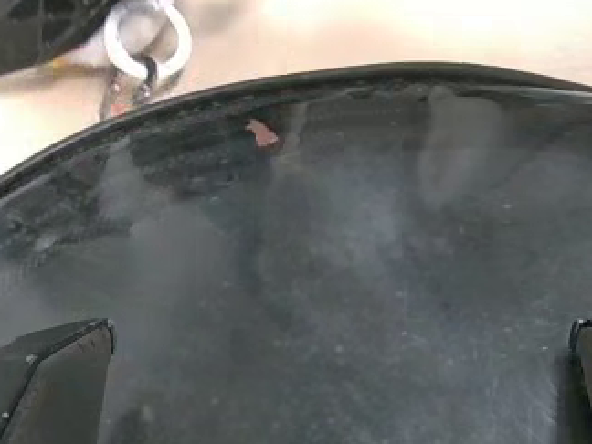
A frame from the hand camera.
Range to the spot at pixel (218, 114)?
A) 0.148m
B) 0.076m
A) 0.148m

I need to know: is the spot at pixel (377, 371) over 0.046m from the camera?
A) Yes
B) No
A) Yes

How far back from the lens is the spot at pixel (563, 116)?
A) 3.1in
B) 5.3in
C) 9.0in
B) 5.3in

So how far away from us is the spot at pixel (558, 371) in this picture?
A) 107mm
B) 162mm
A) 107mm

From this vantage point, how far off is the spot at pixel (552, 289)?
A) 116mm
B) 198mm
A) 116mm

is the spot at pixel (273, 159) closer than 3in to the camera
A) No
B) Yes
A) No

